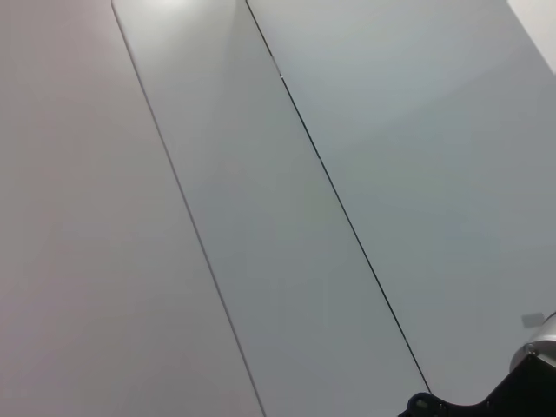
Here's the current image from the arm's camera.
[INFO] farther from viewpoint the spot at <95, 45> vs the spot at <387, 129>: spot at <387, 129>
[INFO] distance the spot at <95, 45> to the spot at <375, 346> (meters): 0.620
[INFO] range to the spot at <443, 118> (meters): 0.951
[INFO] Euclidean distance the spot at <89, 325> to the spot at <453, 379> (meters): 0.657
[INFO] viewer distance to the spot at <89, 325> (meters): 0.486
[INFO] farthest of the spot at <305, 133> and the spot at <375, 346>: spot at <305, 133>
